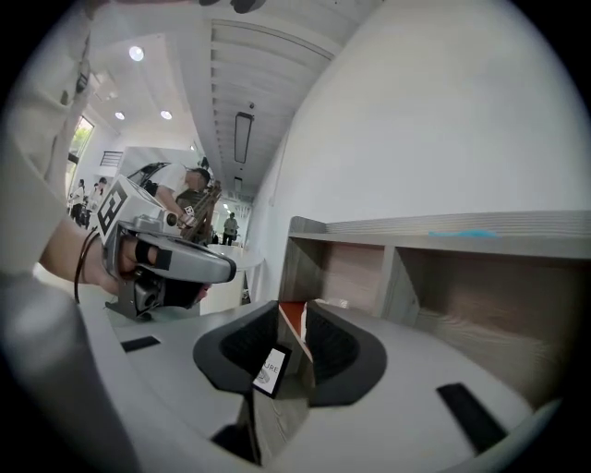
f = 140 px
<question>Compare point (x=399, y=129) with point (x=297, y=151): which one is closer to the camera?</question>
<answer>point (x=399, y=129)</answer>
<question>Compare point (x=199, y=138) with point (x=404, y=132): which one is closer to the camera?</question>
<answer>point (x=404, y=132)</answer>
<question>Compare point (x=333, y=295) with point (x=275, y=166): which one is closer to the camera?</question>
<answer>point (x=333, y=295)</answer>
